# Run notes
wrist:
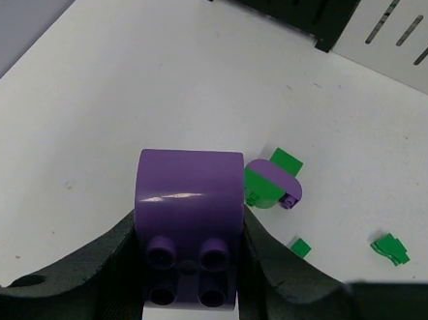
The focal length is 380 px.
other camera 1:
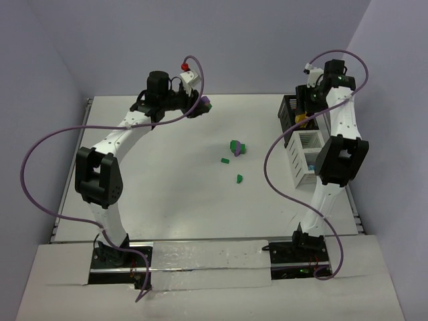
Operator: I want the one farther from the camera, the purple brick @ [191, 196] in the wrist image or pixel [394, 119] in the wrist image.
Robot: pixel [394, 119] in the wrist image
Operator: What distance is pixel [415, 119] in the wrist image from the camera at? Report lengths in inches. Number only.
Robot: 18.3
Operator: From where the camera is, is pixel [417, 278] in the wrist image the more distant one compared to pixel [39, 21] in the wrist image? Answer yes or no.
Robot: no
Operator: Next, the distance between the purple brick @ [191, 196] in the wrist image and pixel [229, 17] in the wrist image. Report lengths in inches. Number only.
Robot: 17.4
